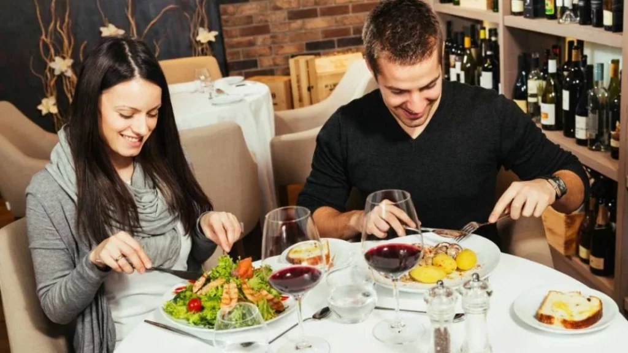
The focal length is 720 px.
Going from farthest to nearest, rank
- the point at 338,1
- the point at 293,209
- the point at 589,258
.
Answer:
1. the point at 338,1
2. the point at 589,258
3. the point at 293,209

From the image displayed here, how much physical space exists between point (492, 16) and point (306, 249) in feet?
7.30

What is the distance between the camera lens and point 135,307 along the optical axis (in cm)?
168

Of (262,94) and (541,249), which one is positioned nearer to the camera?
(541,249)

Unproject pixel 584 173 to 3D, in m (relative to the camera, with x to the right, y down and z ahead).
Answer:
(0.67, -0.01, 1.79)

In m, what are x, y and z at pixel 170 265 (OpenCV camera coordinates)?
(-0.35, 0.22, 1.78)

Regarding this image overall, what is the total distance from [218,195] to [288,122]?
4.41ft

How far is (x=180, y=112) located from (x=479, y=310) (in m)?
2.90

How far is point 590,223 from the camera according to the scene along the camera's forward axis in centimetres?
268

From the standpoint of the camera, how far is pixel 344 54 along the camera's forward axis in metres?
5.50

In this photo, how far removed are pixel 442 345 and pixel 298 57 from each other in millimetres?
4431

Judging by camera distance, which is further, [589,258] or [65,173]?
[589,258]

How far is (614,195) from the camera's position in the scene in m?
2.62

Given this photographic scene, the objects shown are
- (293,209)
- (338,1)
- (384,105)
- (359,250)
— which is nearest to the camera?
(293,209)

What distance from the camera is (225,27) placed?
5500 millimetres

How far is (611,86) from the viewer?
256cm

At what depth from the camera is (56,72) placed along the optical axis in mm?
5387

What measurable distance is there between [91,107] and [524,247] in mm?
1075

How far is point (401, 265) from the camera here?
117 centimetres

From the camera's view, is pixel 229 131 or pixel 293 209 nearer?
pixel 293 209

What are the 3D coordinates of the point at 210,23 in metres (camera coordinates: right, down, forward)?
(-0.80, -1.18, 5.55)

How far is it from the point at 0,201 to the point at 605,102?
4.39m

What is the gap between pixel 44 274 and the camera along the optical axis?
152 centimetres
